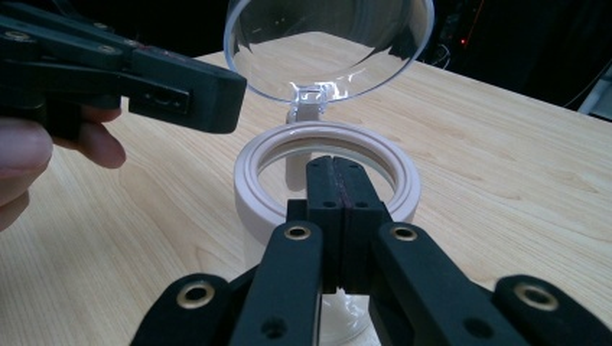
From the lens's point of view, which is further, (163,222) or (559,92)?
(559,92)

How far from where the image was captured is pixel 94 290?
0.182 m

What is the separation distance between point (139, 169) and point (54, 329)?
0.448 feet

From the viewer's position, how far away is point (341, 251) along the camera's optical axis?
0.271ft

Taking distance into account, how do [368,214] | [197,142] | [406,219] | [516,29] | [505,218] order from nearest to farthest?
1. [368,214]
2. [406,219]
3. [505,218]
4. [197,142]
5. [516,29]

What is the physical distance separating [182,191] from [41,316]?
11.3 cm

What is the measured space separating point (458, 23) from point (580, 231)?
1726mm

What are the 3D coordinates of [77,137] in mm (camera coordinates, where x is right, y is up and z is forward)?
(-103, 16, 140)

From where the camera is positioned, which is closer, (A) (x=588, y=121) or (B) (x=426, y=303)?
(B) (x=426, y=303)

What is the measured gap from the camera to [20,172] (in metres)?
0.112

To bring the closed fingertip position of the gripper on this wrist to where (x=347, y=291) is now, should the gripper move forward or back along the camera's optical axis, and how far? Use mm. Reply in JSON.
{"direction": "back", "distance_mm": 30}

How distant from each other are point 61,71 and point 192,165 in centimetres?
18.0

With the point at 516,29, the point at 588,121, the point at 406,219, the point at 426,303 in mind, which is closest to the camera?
the point at 426,303

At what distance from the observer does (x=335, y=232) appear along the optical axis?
0.262 feet

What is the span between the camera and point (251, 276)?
71 millimetres

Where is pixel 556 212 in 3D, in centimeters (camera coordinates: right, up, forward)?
(20.5, -3.3, 25.4)

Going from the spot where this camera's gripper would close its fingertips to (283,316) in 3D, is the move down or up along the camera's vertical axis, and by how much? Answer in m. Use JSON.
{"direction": "down", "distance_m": 0.017}

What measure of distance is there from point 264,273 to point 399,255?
0.028 meters

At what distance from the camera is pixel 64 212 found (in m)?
0.228

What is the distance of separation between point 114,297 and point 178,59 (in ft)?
0.472

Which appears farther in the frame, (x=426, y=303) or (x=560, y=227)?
(x=560, y=227)

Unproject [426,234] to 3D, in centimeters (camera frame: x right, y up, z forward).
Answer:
(2.8, -1.4, 7.4)

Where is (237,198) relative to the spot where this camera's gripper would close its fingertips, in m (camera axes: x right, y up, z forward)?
(-0.036, -0.004, 0.013)

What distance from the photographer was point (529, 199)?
0.868 feet

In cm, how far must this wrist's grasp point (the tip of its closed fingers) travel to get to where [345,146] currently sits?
5.6

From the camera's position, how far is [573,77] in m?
1.327

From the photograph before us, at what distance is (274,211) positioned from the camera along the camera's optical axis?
10.4 cm
